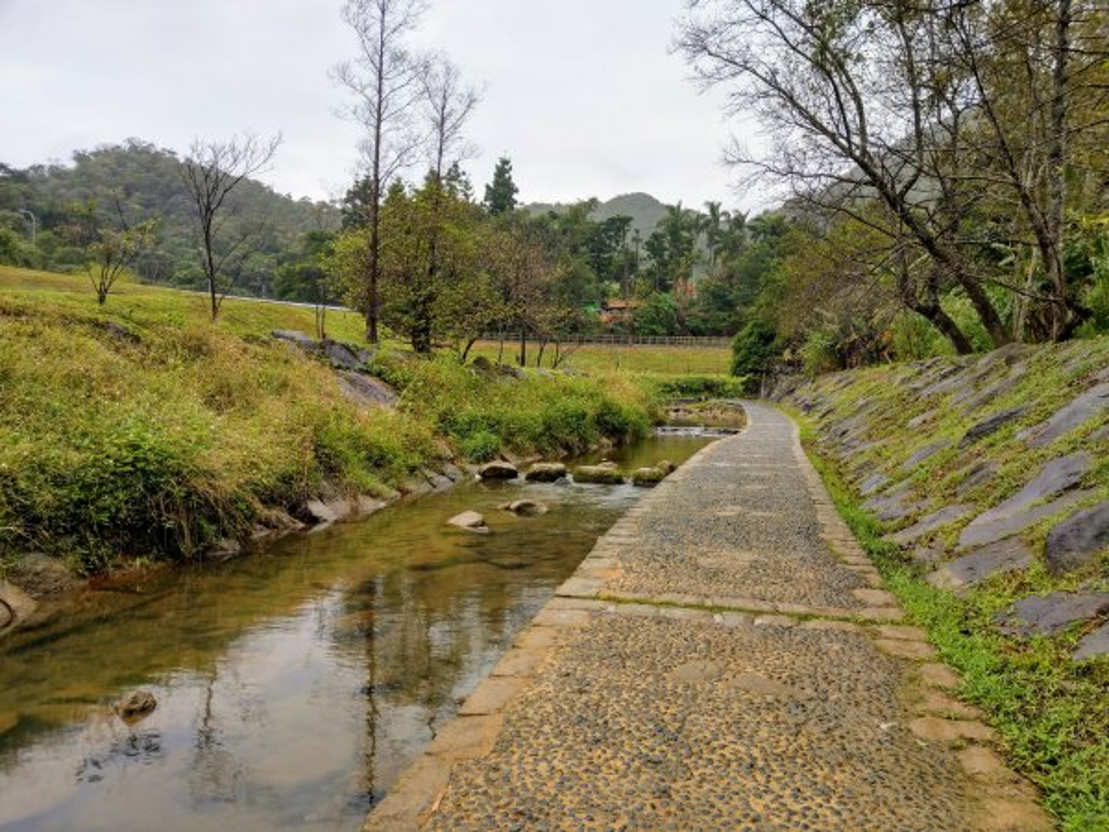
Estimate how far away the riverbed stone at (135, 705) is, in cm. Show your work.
Endpoints: (116, 715), (154, 694)
Physical span ≈ 23.7 cm
Apparent span = √((154 - 116)² + (715 - 694)²) = 43 px
Focal length ≈ 730 px
Distance = focal length · physical span / apparent span = 730 · 23.7 / 43 = 402.3 cm
